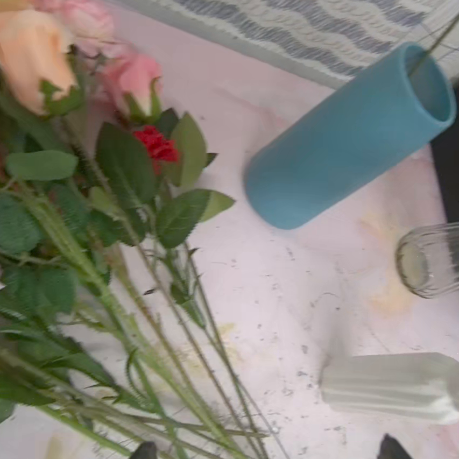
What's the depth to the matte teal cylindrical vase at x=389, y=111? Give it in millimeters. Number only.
278
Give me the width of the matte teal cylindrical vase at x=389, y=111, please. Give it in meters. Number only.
0.080
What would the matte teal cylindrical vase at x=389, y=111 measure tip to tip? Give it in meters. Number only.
0.218
